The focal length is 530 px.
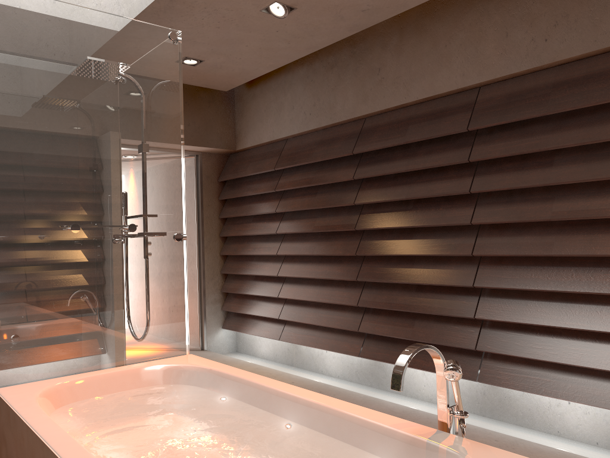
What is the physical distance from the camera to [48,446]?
5.01 feet

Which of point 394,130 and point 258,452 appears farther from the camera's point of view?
point 394,130

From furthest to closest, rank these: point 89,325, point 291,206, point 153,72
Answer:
point 291,206, point 153,72, point 89,325

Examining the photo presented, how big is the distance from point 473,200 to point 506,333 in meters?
0.82

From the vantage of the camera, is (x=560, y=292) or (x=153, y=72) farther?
(x=560, y=292)

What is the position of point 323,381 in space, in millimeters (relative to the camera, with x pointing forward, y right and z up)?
(4257, 146, -1231)

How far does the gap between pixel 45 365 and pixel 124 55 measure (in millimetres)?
1499

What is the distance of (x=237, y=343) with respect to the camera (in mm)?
5519

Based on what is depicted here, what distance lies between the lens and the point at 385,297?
12.4ft

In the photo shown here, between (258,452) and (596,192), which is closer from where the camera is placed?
(258,452)

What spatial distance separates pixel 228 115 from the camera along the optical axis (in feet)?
17.3

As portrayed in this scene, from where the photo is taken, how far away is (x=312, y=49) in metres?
3.95

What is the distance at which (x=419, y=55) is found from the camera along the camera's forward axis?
357 centimetres

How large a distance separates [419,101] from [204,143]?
7.52ft

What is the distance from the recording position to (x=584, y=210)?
2700 mm

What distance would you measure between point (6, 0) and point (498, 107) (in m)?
2.57

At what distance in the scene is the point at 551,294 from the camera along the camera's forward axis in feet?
9.52

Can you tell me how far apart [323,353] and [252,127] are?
2232 mm

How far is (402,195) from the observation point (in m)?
3.60

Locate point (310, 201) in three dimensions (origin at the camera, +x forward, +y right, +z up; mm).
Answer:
(4369, 47, 224)

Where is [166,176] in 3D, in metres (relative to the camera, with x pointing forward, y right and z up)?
(2.72, -0.71, 0.27)

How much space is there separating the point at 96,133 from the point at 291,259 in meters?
2.43

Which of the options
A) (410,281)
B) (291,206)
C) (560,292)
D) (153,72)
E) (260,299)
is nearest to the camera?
(153,72)
